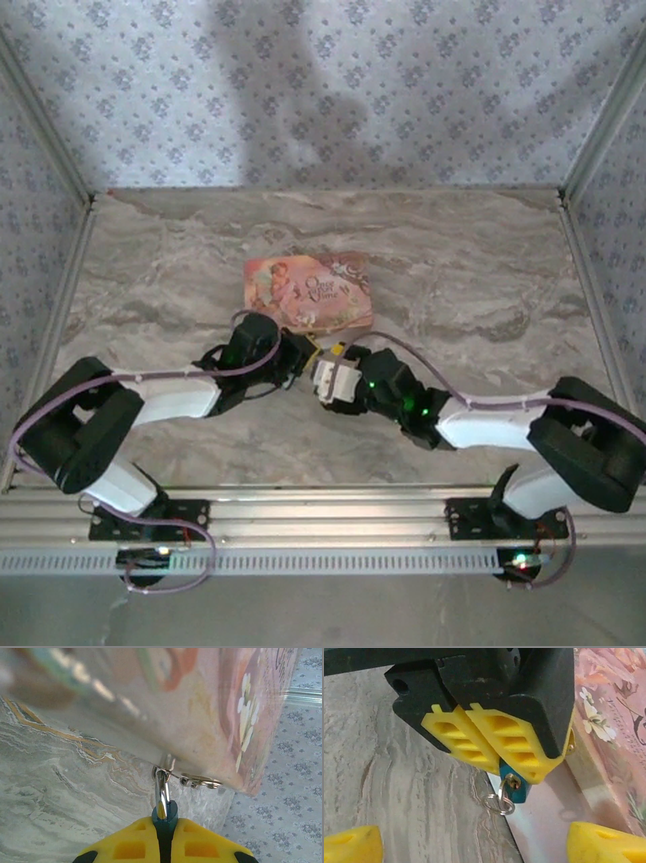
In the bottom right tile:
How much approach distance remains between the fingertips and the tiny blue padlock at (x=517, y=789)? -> I'd say 3.5 centimeters.
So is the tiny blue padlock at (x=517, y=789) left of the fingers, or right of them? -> Looks like right.
